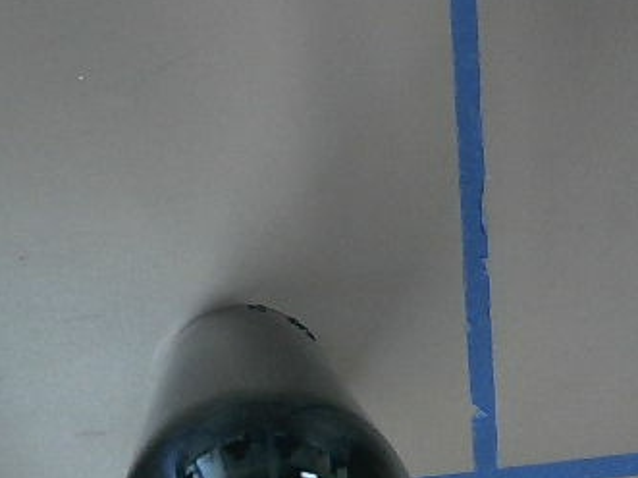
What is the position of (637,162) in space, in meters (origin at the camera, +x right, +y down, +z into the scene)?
(0.120, -0.028, 0.356)

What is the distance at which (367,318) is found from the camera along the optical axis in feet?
1.15

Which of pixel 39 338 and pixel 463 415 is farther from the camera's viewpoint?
pixel 463 415

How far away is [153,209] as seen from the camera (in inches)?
13.27

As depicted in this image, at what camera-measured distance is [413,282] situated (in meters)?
0.35

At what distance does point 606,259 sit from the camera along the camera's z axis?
0.36 m

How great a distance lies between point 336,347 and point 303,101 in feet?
0.31

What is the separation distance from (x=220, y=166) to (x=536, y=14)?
0.13 metres

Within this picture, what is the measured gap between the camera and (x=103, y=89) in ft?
1.08

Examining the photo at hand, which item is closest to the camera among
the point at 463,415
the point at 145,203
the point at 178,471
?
the point at 178,471

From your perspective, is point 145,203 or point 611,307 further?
point 611,307

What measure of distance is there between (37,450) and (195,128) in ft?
0.47

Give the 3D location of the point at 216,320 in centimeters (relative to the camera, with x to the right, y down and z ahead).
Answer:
(-3.7, 3.0, 32.5)

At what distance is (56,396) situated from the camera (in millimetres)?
340

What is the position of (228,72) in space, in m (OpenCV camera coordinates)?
(-0.034, -0.062, 0.335)

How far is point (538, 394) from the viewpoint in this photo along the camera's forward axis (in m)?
0.36

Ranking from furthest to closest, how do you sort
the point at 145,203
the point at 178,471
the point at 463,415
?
1. the point at 463,415
2. the point at 145,203
3. the point at 178,471

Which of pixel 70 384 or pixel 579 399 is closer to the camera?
pixel 70 384

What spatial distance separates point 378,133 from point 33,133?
12.9cm

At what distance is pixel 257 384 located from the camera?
0.21 metres

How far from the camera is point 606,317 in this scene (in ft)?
1.19

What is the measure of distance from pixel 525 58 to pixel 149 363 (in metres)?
0.18

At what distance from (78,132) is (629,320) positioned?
0.23 m
